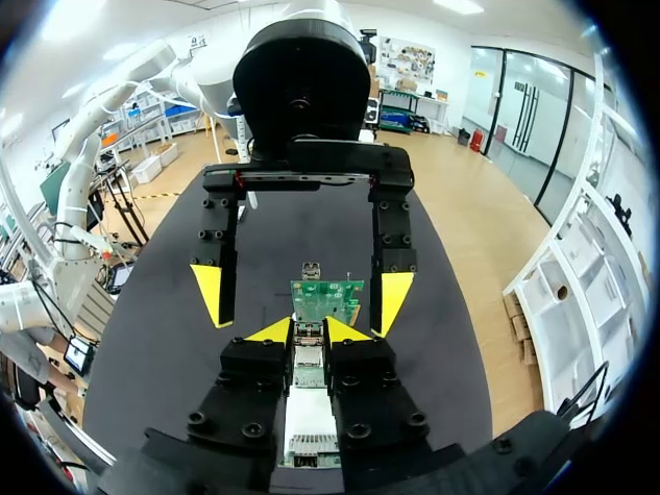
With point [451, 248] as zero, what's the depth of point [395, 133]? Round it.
By about 1.8 m.
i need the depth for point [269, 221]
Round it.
The depth is 0.5 m.
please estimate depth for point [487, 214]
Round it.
Looks like 1.8 m.
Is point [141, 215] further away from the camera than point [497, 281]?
Yes
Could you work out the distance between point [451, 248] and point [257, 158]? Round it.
Around 1.6 m.
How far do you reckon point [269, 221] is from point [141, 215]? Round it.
Looks like 2.1 m.
